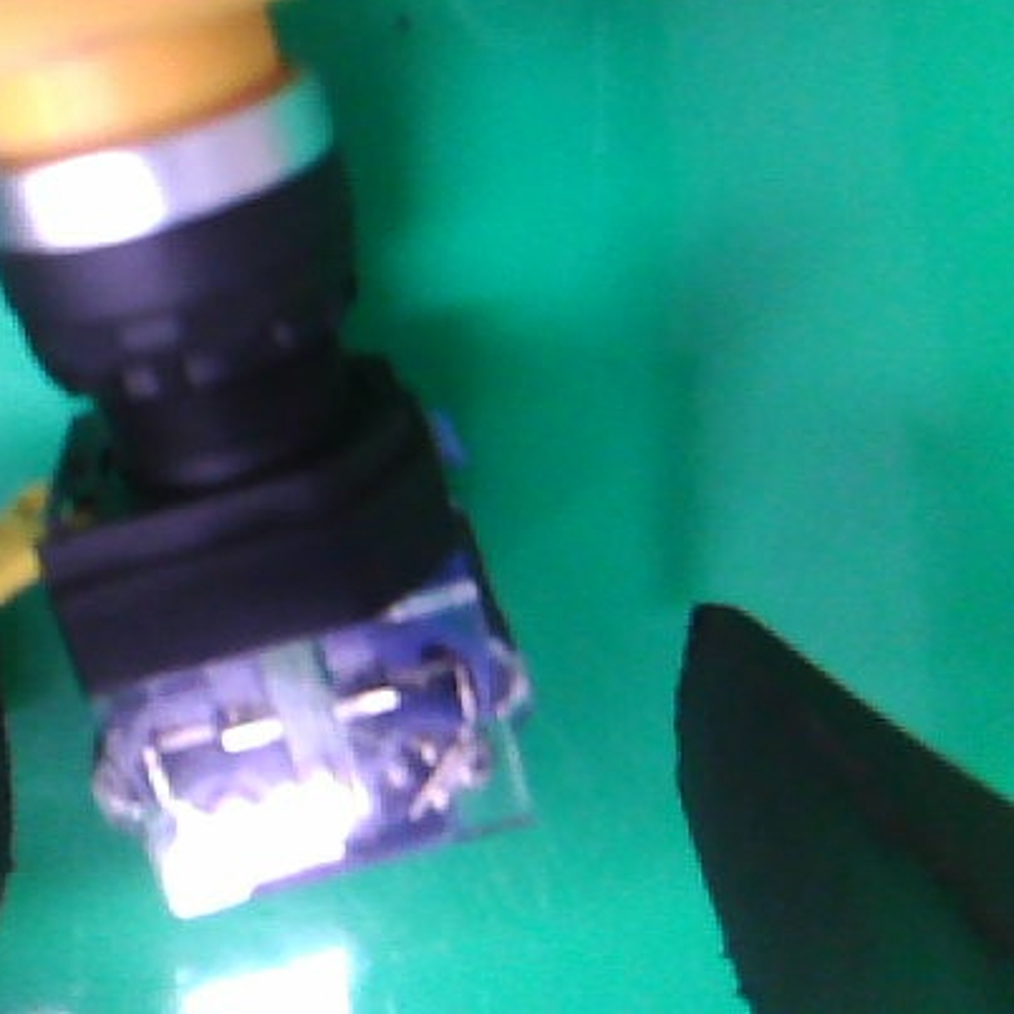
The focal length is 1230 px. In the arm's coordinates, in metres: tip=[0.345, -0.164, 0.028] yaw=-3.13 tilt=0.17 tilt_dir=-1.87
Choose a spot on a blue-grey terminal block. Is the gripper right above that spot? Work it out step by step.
Blue-grey terminal block: pixel (319, 775)
Going straight down, the gripper lands at: (357, 717)
Error right in the picture ≈ -0.004 m
Error up in the picture ≈ 0.000 m
Picture right, in the arm's axes = (cos(yaw), sin(yaw)) = (cos(-3.13), sin(-3.13)) = (-1.000, -0.012)
Picture up, in the arm's axes = (-sin(yaw), cos(yaw)) = (0.012, -1.000)
Move = error right × picture right + error up × picture up = -0.004 × (-1.000, -0.012) + 0.000 × (0.012, -1.000) = (0.004, 0.000) m
Target = tip + move = (0.345, -0.164) + (0.004, 0.000) = (0.349, -0.164) m
Length of the move = √(0.004² + 0.000²) = 0.004 m
Lined up (within 0.02 m)? 0.004 < 0.02, so yes
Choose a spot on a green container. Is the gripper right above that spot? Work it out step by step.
Green container: pixel (848, 208)
Going straight down, the gripper lands at: (357, 717)
Error right in the picture ≈ 0.054 m
Error up in the picture ≈ 0.044 m
Picture right, in the arm's axes = (cos(yaw), sin(yaw)) = (cos(-3.13), sin(-3.13)) = (-1.000, -0.012)
Picture up, in the arm's axes = (-sin(yaw), cos(yaw)) = (0.012, -1.000)
Move = error right × picture right + error up × picture up = 0.054 × (-1.000, -0.012) + 0.044 × (0.012, -1.000) = (-0.053, -0.045) m
Target = tip + move = (0.345, -0.164) + (-0.053, -0.045) = (0.292, -0.209) m
Length of the move = √((-0.053)² + (-0.045)²) = 0.070 m
Lined up (within 0.02 m)? 0.070 ≥ 0.02, so no
